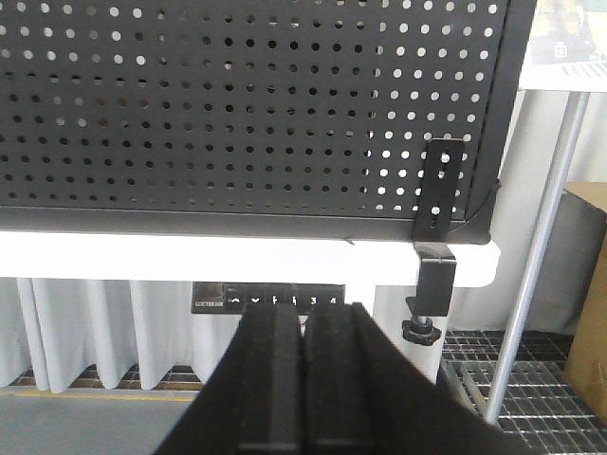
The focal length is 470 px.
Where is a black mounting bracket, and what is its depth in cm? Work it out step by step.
Location: (431, 300)
Edge pixels: (423, 344), (447, 139)
Size in the image = sqrt((447 - 423)**2 + (344 - 139)**2) = 206 px
Actual size ~ 18.1 cm
Distance = focal length * actual size / size in the image = 470 * 18.1 / 206 = 41.3 cm
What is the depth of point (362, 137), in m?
0.38
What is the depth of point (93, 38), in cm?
34.6
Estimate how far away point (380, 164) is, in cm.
39.2
